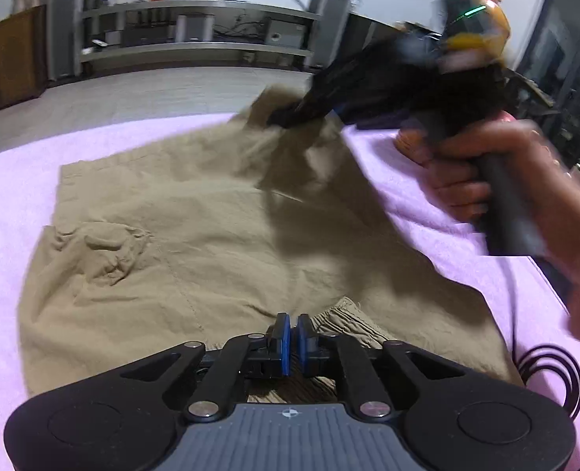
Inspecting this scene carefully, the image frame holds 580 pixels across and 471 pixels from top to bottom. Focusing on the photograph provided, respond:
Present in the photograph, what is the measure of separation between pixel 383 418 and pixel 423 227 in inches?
10.33

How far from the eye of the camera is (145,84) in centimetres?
136.2

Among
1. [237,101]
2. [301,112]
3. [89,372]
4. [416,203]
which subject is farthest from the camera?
[237,101]

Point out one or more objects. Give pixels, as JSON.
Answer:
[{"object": "elastic waistband", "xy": [352, 318]}]

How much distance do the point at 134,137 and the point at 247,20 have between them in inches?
77.64

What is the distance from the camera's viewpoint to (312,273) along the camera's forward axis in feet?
0.596

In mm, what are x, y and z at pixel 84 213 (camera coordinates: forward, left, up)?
(169, 143, 18)

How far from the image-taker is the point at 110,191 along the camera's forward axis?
0.631 feet

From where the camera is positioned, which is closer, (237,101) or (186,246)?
(186,246)

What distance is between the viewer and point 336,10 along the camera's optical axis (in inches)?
64.37

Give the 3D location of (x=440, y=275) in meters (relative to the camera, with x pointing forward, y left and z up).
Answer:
(0.200, -0.114, -0.029)

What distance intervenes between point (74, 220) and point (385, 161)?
1.118ft

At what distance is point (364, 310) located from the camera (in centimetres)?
16.9

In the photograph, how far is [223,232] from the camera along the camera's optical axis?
189 mm

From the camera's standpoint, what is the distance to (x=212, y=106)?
127.7 centimetres

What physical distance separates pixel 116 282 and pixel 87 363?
0.171 feet

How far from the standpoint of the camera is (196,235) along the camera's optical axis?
0.599ft

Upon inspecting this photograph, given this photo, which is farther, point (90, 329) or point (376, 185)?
point (376, 185)
